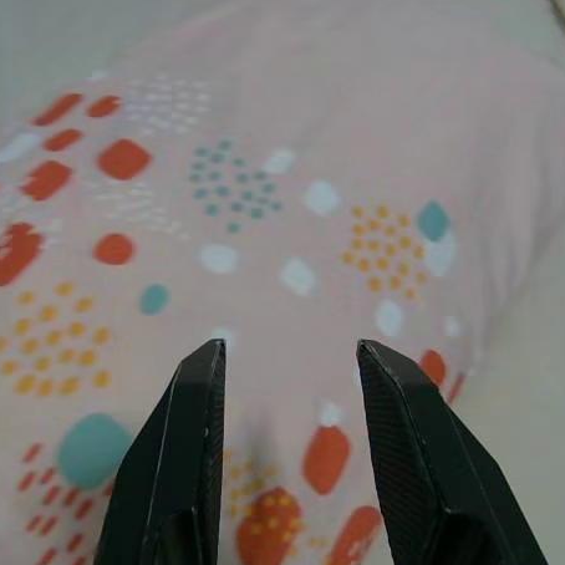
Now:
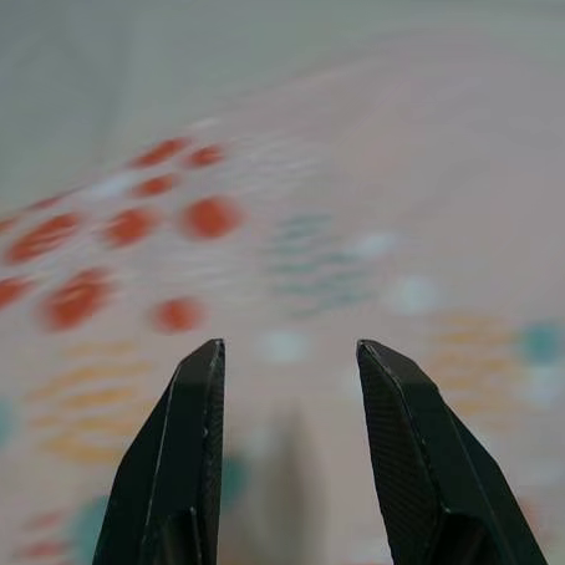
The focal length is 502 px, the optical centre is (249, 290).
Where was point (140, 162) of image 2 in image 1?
[41, 119]
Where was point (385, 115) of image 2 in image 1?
[270, 43]
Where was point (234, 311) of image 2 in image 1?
[165, 238]
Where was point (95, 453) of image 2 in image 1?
[61, 386]
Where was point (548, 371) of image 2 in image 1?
[446, 245]
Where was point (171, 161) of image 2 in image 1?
[73, 113]
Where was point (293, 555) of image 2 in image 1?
[260, 434]
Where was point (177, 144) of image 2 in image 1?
[76, 97]
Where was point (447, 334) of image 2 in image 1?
[358, 226]
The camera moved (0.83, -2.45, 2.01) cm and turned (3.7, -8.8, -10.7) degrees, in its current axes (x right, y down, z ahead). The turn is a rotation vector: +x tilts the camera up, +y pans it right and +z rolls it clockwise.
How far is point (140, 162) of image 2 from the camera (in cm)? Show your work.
Same point in image 1: (41, 119)
Lens distortion: small
Corrected for the turn = (41, 119) rotated by (-3.7, 8.8, 10.7) degrees = (159, 135)
Disparity in y = 135 − 162 = -27 px
Pixels from centre = 135 − 290 = -155 px
Depth = (focal length × move down − pixels from centre × move ahead) ÷ disparity = (502 × (-2.45) − (-155) × 2.01) ÷ (-27) = (-1229.9 − (-311.55)) ÷ (-27) = -918.35 ÷ (-27) = 34.0 cm
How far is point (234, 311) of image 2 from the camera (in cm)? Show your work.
Same point in image 1: (165, 238)
Lens distortion: small
Corrected for the turn = (165, 238) rotated by (-3.7, 8.8, 10.7) degrees = (251, 264)
Disparity in y = 264 − 311 = -47 px
Pixels from centre = 264 − 290 = -26 px
Depth = (focal length × move down − pixels from centre × move ahead) ÷ disparity = (502 × (-2.45) − (-26) × 2.01) ÷ (-47) = (-1229.9 − (-52.26)) ÷ (-47) = -1177.64 ÷ (-47) = 25.1 cm
